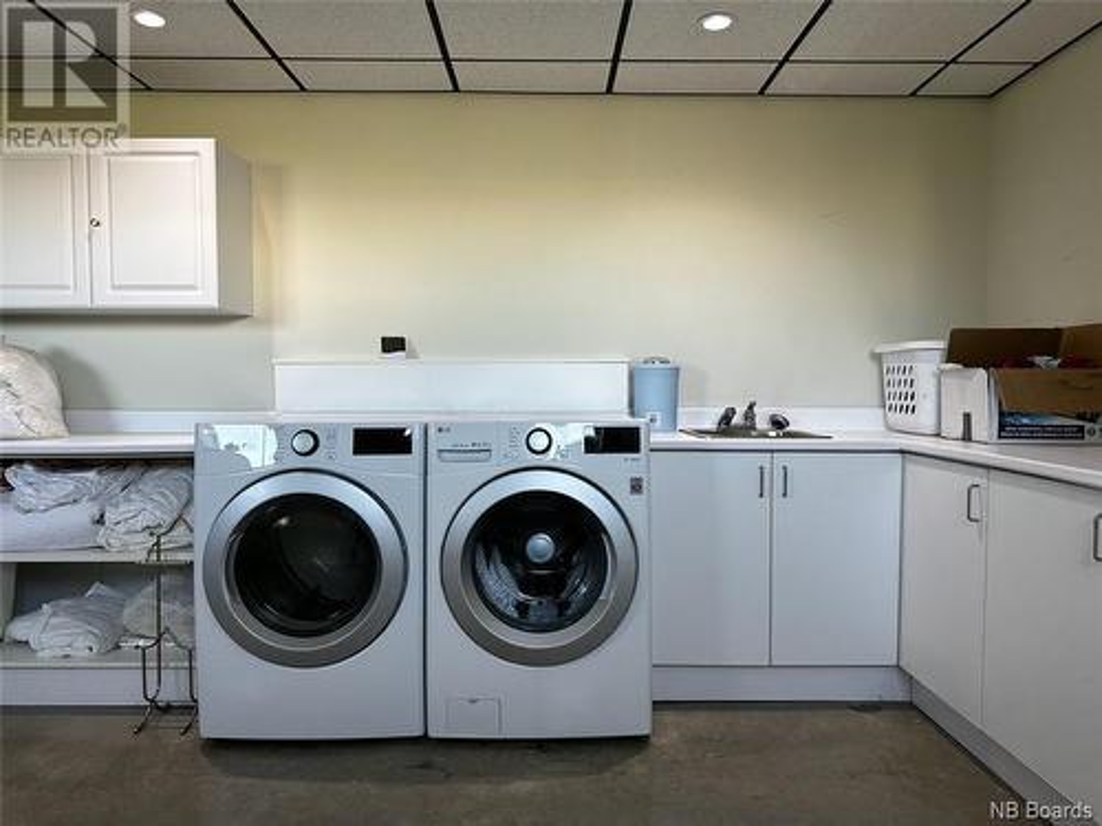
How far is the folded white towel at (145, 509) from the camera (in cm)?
231.4
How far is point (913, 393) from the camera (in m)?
2.574
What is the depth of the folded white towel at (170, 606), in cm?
242.6
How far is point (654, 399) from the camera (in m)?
2.688
